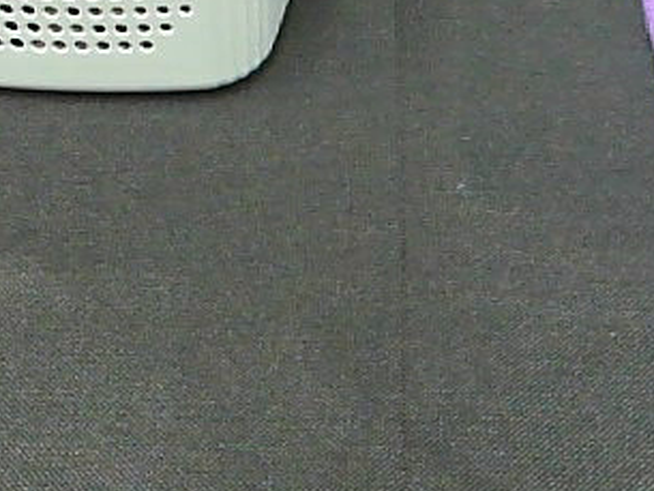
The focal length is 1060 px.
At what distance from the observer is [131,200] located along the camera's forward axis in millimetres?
480

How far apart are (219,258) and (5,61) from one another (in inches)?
5.50

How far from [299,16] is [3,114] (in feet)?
0.532

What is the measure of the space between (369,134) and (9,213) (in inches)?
6.76

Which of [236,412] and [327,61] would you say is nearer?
[236,412]

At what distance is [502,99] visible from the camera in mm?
526

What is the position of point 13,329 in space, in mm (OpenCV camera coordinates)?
(-129, 35, 434)

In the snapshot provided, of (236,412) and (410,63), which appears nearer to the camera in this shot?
(236,412)

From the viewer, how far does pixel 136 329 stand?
17.11 inches

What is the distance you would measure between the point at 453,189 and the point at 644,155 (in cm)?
9.4

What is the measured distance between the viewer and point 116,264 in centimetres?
45.7

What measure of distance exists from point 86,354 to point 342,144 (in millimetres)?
160

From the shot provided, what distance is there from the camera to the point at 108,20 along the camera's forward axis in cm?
46.5

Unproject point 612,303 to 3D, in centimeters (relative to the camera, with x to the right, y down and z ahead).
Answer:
(12.0, 2.4, 44.9)

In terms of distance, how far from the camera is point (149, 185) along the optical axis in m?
0.487

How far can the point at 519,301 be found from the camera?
1.467 ft

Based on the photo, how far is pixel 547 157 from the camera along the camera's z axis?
50.1cm

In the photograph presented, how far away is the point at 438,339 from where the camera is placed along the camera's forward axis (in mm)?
434

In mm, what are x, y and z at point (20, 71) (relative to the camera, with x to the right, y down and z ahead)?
(-144, -81, 495)

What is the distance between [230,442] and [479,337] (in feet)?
0.365
